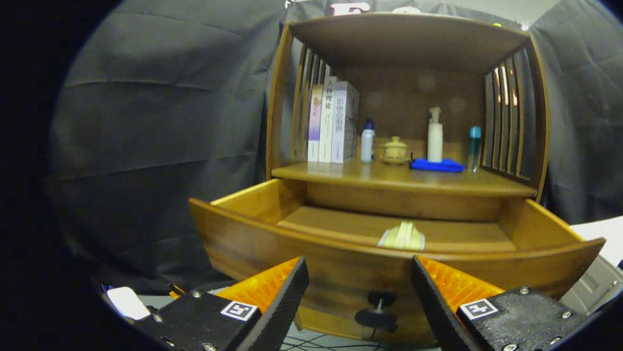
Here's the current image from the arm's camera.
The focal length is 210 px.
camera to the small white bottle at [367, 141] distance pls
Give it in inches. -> 21.9
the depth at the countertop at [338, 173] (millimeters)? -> 418
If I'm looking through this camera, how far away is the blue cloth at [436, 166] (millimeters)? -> 455
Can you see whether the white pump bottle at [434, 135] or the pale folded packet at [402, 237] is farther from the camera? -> white pump bottle
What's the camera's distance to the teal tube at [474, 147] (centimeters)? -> 46.3
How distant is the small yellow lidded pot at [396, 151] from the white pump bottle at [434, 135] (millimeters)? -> 127
